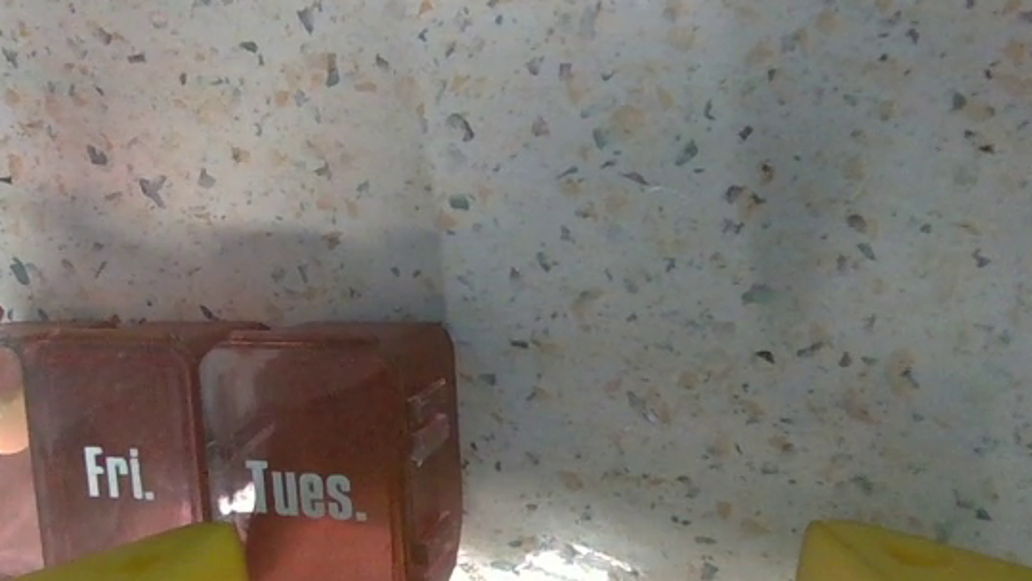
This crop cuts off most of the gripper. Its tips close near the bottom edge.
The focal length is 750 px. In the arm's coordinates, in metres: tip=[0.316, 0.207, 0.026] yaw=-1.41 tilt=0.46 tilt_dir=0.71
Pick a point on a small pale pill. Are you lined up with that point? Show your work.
Small pale pill: at (2, 425)
Where the gripper would land: (547, 515)
Error right in the picture ≈ -0.081 m
Error up in the picture ≈ 0.013 m
Picture right, in the arm's axes = (cos(yaw), sin(yaw)) = (cos(-1.41), sin(-1.41)) = (0.160, -0.987)
Picture up, in the arm's axes = (-sin(yaw), cos(yaw)) = (0.987, 0.160)
Move = error right · picture right + error up · picture up = -0.081 · (0.160, -0.987) + 0.013 · (0.987, 0.160) = (0.000, 0.082) m
Target = tip + move = (0.316, 0.207) + (0.000, 0.082) = (0.316, 0.289) m
Distance to move = √(0.000² + 0.082²) = 0.082 m
Lined up (within 0.02 m)? 0.082 ≥ 0.02, so no
